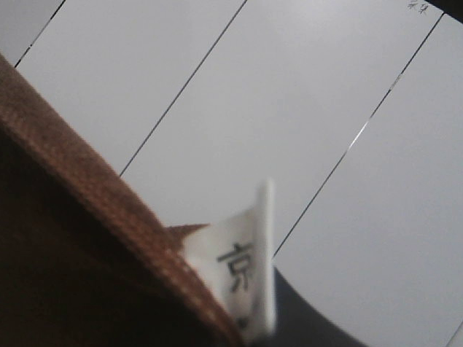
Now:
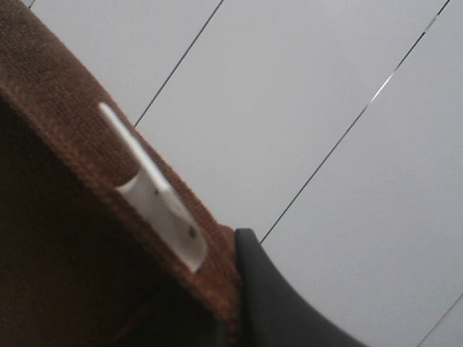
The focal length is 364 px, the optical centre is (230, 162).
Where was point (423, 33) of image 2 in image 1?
[389, 90]
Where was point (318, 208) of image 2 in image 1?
[300, 255]
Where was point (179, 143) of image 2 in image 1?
[162, 192]
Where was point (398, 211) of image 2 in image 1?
[376, 257]
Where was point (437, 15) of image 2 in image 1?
[401, 74]
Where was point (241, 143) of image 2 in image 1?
[223, 191]
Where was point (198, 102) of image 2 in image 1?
[181, 152]
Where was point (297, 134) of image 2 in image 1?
[277, 183]
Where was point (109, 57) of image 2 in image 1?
[96, 110]
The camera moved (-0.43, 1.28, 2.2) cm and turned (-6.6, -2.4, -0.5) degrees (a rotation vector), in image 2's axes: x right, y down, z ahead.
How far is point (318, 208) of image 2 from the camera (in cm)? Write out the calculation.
In image 1: (300, 255)
Lens distortion: small
Corrected for the turn = (300, 255) rotated by (6.6, 2.4, 0.5) degrees = (314, 213)
Parallax in y = 213 - 208 = 5 px, too small to triangulate
Depth ≈ 70.5 cm
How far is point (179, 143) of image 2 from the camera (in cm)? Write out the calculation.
In image 1: (162, 192)
Lens distortion: small
Corrected for the turn = (162, 192) rotated by (6.6, 2.4, 0.5) degrees = (178, 149)
Parallax in y = 149 - 143 = 6 px, too small to triangulate
Depth ≈ 72.3 cm
